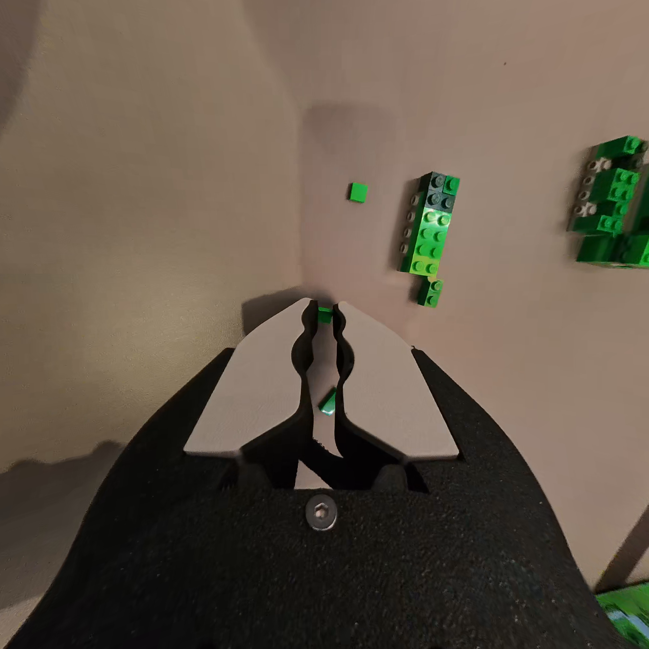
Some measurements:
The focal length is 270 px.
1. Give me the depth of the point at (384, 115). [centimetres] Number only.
13.0
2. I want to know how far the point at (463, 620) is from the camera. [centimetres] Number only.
3.8
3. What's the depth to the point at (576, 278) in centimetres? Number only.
18.0
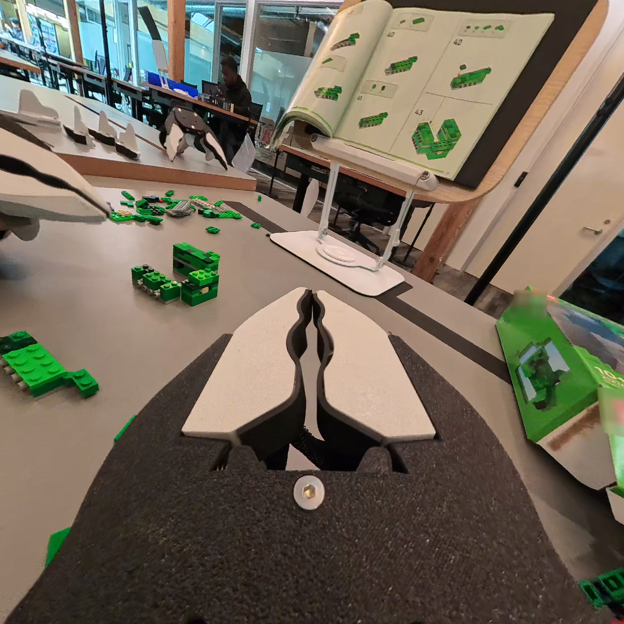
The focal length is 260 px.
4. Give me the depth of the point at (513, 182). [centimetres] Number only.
283.9
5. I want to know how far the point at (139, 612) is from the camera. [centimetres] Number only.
3.7
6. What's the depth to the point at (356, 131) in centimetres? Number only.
38.1
